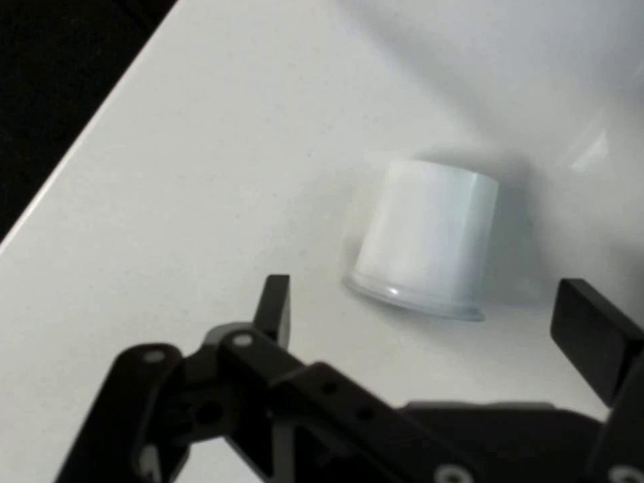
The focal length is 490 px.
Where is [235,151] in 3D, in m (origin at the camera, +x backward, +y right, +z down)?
(-0.180, -0.032, -0.033)

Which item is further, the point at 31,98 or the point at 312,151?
the point at 31,98

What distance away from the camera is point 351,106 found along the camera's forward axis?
0.588 feet

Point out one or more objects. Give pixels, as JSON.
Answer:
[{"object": "small white cup", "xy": [430, 231]}]

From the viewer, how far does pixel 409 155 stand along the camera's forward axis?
7.31 inches

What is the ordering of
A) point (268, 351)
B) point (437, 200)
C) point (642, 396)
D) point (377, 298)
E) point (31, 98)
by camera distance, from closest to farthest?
point (642, 396) → point (268, 351) → point (437, 200) → point (377, 298) → point (31, 98)

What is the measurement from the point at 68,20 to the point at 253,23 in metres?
0.936

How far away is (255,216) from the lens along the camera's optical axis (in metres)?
0.186

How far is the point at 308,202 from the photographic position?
187 millimetres

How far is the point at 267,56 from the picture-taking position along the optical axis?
0.172 metres

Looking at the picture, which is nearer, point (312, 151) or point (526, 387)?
point (312, 151)

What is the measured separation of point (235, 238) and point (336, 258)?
0.040 metres

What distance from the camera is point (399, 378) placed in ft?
0.689

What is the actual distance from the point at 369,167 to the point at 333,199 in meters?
0.018

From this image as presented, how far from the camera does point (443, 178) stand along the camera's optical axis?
0.176 metres

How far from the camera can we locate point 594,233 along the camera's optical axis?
0.661 feet

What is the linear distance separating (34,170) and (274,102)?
98.5cm

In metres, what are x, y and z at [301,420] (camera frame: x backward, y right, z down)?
(-0.088, -0.004, 0.032)
